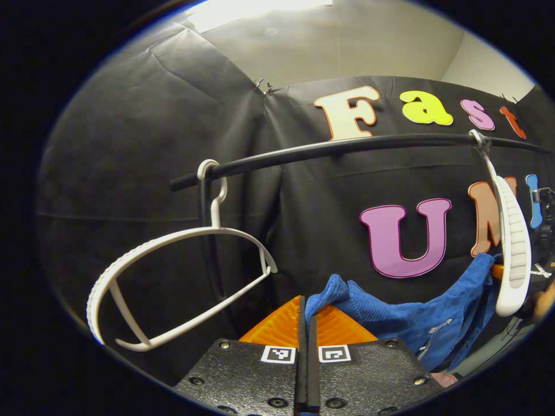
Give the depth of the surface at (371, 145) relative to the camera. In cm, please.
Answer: 15.9 centimetres
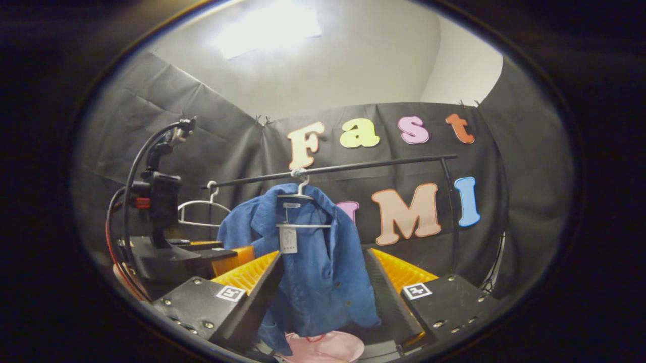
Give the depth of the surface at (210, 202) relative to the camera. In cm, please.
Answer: 47.4 centimetres
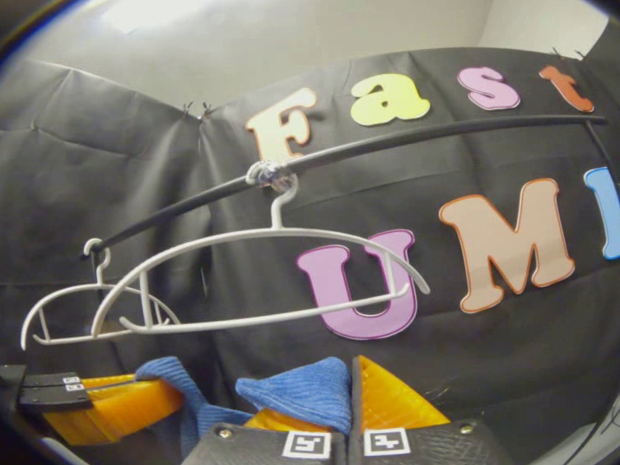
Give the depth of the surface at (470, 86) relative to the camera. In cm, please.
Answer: 62.5 centimetres
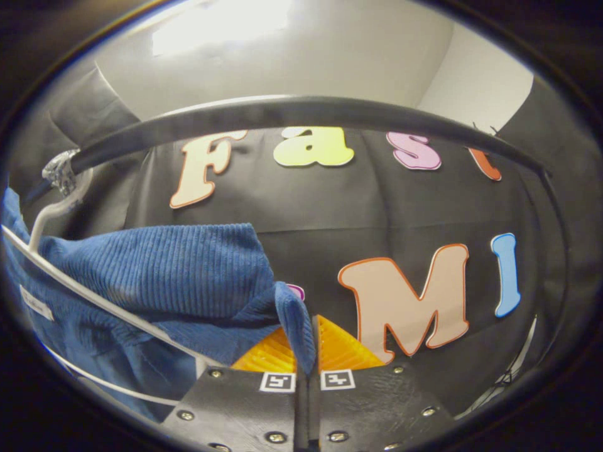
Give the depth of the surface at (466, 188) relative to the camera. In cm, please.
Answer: 50.8 centimetres
